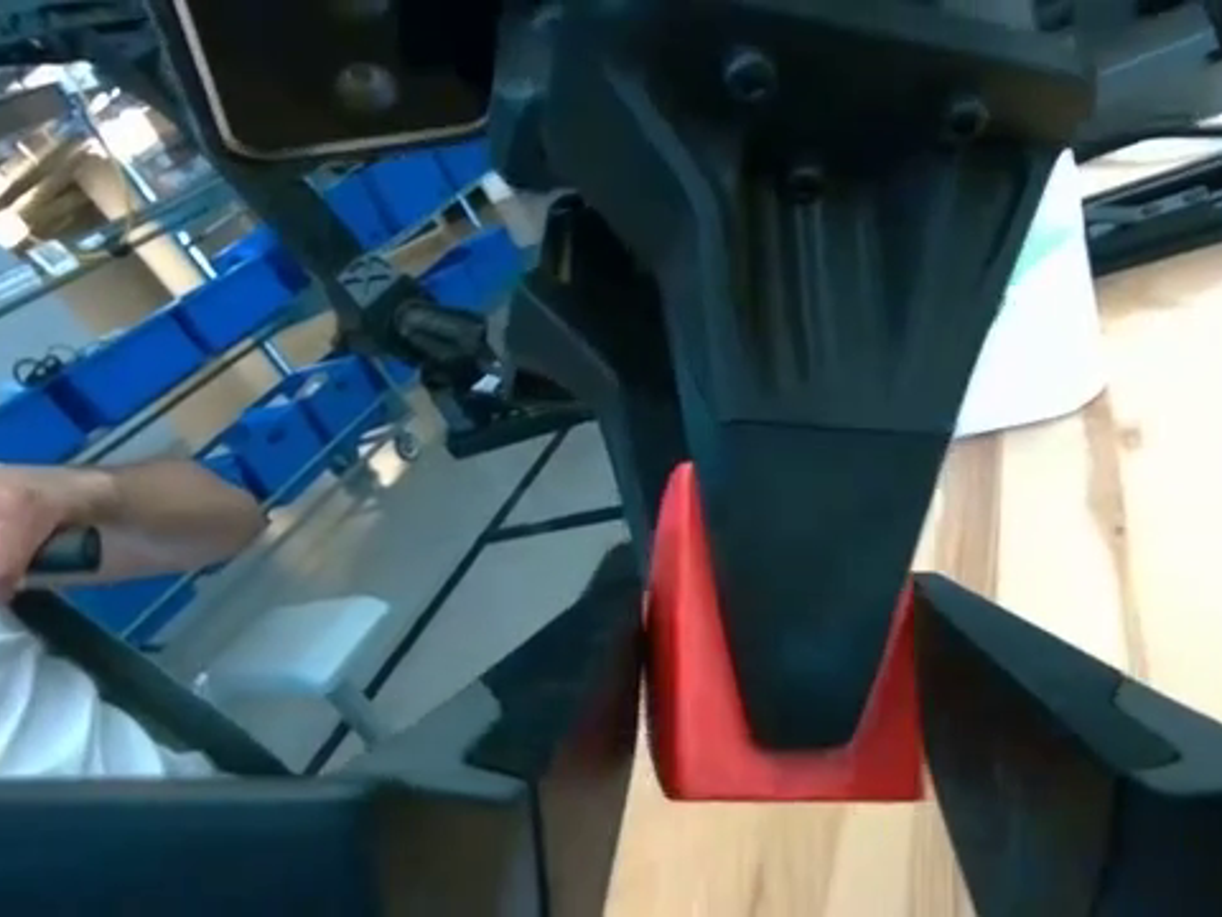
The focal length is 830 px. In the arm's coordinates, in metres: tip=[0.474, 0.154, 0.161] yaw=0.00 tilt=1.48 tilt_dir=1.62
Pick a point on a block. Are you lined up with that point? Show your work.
Block: at (696, 701)
Going straight down, the gripper lands at: (772, 605)
Gap right in the picture ≈ -0.008 m
Gap up in the picture ≈ -0.020 m
Picture right, in the arm's axes = (cos(yaw), sin(yaw)) = (cos(0.00), sin(0.00)) = (1.000, 0.000)
Picture up, in the arm's axes = (-sin(yaw), cos(yaw)) = (0.000, 1.000)
Move = gap right · picture right + gap up · picture up = -0.008 · (1.000, 0.000) + (-0.020) · (0.000, 1.000) = (-0.008, -0.020) m
New position = tip + move = (0.474, 0.154) + (-0.008, -0.020) = (0.466, 0.134) m
Distance to move = √((-0.008)² + (-0.020)²) = 0.022 m
Lined up (within 0.02 m)? 0.022 ≥ 0.02, so no
